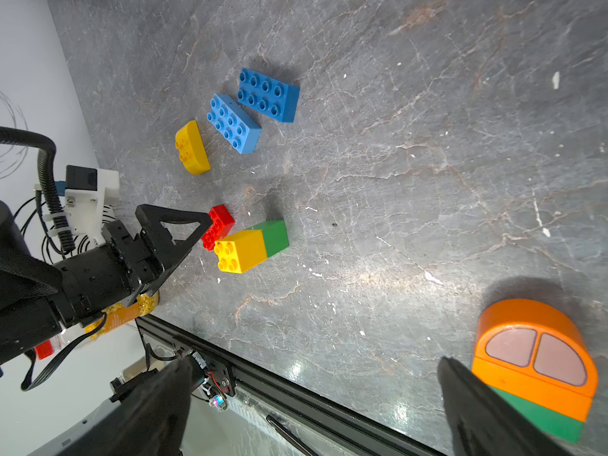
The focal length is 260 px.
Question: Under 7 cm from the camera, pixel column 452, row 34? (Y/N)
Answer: N

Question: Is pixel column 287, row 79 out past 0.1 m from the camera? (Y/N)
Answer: Y

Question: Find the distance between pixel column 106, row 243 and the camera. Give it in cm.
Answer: 27.0 cm

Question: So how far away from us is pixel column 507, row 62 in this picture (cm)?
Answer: 15.9 cm

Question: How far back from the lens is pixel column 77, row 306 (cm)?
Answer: 23.8 cm

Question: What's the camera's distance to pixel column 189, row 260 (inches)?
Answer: 18.6 in

